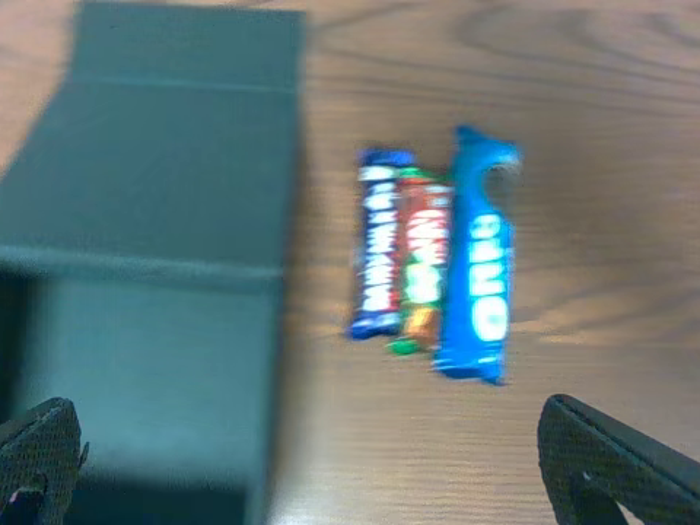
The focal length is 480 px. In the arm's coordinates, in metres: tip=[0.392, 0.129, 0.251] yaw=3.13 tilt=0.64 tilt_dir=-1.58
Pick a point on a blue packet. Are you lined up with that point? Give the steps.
Blue packet: at (470, 355)
Going straight down, the gripper lands at: (303, 382)
Offset right in the picture ≈ 0.114 m
Offset up in the picture ≈ 0.020 m
Picture right, in the arm's axes = (cos(yaw), sin(yaw)) = (cos(3.13), sin(3.13)) = (-1.000, 0.012)
Picture up, in the arm's axes = (-sin(yaw), cos(yaw)) = (-0.012, -1.000)
Move = offset right · picture right + offset up · picture up = 0.114 · (-1.000, 0.012) + 0.020 · (-0.012, -1.000) = (-0.114, -0.019) m
New position = tip + move = (0.392, 0.129) + (-0.114, -0.019) = (0.278, 0.110) m
Distance to move = √((-0.114)² + (-0.019)²) = 0.116 m
Lined up (within 0.02 m)? 0.116 ≥ 0.02, so no
